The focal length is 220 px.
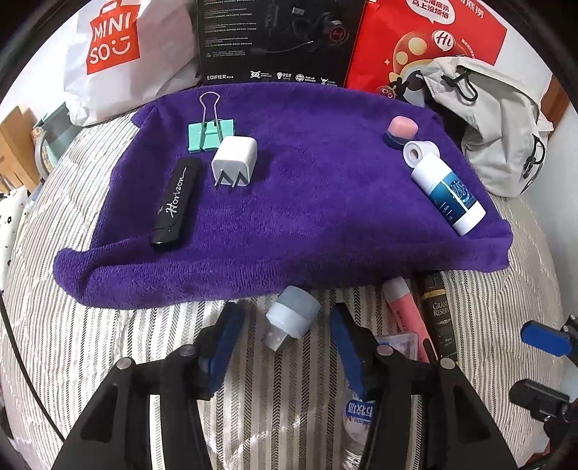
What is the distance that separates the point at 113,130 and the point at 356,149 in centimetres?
31.4

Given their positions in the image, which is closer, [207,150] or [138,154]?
[138,154]

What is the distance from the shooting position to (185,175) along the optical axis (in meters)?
0.148

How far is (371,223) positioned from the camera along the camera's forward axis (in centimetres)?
15.5

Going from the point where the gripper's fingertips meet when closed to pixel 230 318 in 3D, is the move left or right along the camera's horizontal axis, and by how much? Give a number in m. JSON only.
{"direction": "left", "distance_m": 0.026}

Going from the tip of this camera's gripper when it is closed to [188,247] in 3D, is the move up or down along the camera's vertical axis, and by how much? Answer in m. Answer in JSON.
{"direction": "up", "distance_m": 0.037}

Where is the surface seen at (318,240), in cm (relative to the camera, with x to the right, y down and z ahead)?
(2.2, -0.7, 14.5)

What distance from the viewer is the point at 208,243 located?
0.137 metres

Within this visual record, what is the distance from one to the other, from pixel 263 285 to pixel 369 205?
0.357 feet

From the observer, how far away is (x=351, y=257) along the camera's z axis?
0.349 ft

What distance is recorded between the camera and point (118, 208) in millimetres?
114

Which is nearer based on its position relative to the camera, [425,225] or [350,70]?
[425,225]

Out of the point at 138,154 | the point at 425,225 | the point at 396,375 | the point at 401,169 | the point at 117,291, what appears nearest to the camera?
the point at 396,375

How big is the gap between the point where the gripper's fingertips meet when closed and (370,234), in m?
0.080

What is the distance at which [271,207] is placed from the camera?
6.03 inches

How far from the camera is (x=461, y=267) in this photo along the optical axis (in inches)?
5.51

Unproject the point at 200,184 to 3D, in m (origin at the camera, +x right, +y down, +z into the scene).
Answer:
(-0.066, -0.051, 0.157)

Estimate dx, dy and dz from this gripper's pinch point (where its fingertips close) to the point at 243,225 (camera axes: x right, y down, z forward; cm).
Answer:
(-2.8, -5.1, 1.5)

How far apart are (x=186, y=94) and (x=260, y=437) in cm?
29.7

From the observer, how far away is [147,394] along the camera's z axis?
0.200 feet

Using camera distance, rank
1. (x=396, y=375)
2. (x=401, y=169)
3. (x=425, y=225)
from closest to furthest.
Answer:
1. (x=396, y=375)
2. (x=425, y=225)
3. (x=401, y=169)

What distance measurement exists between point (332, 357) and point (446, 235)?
0.145 m

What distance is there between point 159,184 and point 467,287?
272 mm

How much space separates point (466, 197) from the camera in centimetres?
13.9

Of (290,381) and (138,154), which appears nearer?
(290,381)

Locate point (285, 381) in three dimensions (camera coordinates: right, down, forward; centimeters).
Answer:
(0.0, 7.3, 10.9)

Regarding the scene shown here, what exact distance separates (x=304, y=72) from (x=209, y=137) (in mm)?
190
